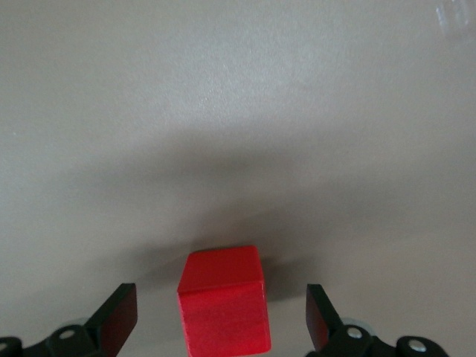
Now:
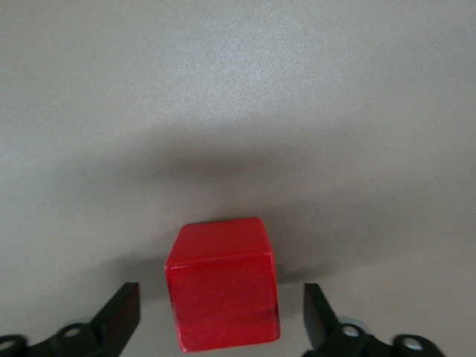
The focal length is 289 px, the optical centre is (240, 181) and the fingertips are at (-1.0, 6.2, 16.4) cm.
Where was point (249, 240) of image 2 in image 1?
[245, 269]
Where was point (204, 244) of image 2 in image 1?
[208, 272]
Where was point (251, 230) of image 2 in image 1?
[247, 259]
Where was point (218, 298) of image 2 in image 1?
[220, 318]
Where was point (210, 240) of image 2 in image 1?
[213, 269]
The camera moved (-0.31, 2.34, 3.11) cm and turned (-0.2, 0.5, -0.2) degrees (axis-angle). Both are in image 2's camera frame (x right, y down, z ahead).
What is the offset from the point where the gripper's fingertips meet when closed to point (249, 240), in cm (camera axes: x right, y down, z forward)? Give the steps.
Match in image 1: (245, 269)
Lens distortion: small
Without the rotation = (245, 269) rotated by (0.2, -0.5, 0.2) degrees = (242, 268)
Parallax in y = 268 - 240 = 28 px
Pixels from centre = 268 - 181 = 87 px
Depth = (focal length · move down - pixels from centre · move ahead) / parallax = (289 · 2.34 - 87 · 3.11) / 28 = (676.26 - 270.57) / 28 = 405.69 / 28 = 14.5 cm
Right of the camera = (x - centre x) · depth / focal length = (249 - 240) · 14.5 / 289 = 0.5 cm
Down from the camera = (y - centre y) · depth / focal length = (240 - 181) · 14.5 / 289 = 3.0 cm
Offset = (right, down, depth) - fingertips = (0.5, 3.0, 14.5) - (-1.0, 6.2, 16.4) = (1.5, -3.2, -1.9) cm
Between the fingers? no
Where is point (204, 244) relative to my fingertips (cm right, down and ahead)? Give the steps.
Match in image 1: (208, 272)
Lens distortion: small
Without the rotation = (208, 272) rotated by (0.2, -0.5, 0.2) degrees = (205, 271)
Parallax in y = 271 - 244 = 27 px
Pixels from centre = 271 - 181 = 90 px
Depth = (focal length · move down - pixels from centre · move ahead) / parallax = (289 · 2.34 - 90 · 3.11) / 27 = (676.26 - 279.9) / 27 = 396.36 / 27 = 14.7 cm
Right of the camera = (x - centre x) · depth / focal length = (204 - 240) · 14.7 / 289 = -1.8 cm
Down from the camera = (y - centre y) · depth / focal length = (244 - 181) · 14.7 / 289 = 3.2 cm
Offset = (right, down, depth) - fingertips = (-1.8, 3.2, 14.7) - (-1.0, 6.2, 16.4) = (-0.8, -3.0, -1.7) cm
Between the fingers? no
